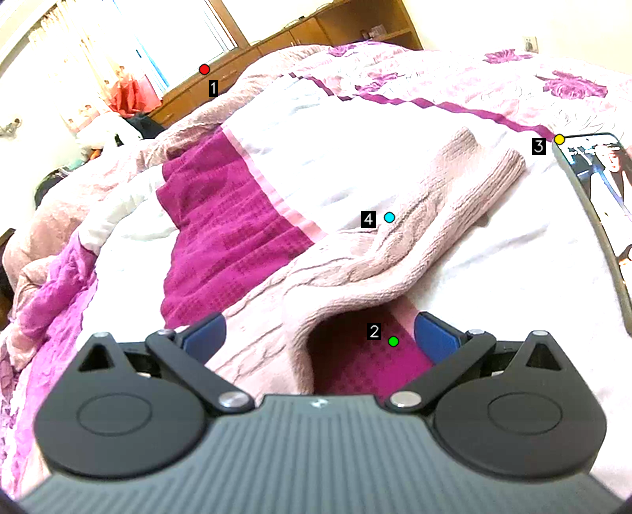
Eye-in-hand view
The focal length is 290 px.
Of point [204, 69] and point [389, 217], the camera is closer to point [389, 217].
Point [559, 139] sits 0.166 m from the camera.
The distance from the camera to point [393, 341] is 0.151 m.
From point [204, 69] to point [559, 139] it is 2.577 m.
